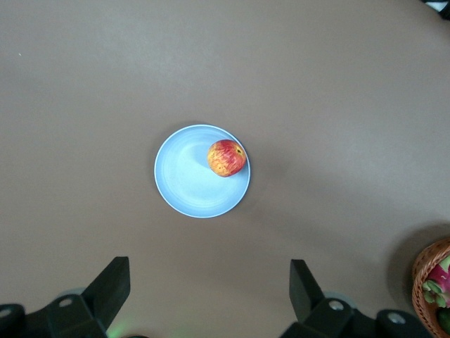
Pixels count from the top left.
Query: I need to know which is nearer the camera, the light blue plate or the red apple.
Result: the red apple
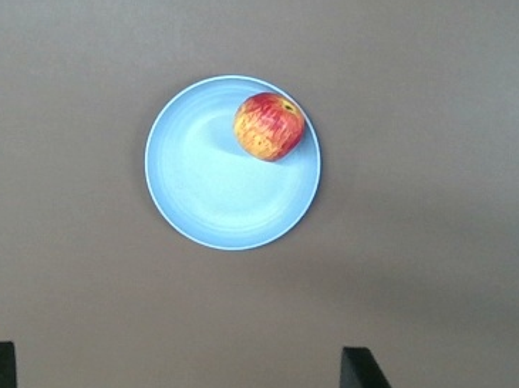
Query: I need to know which is nearer the camera, the apple or the light blue plate.
Result: the apple
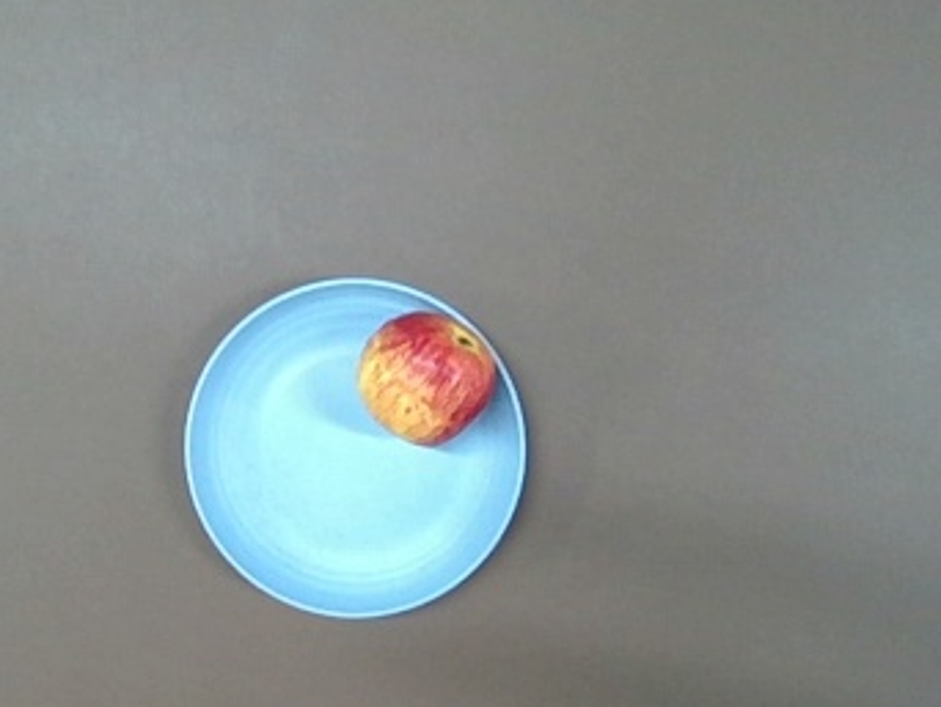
Query: I need to know which is nearer the camera, the blue plate or the apple.
Result: the apple
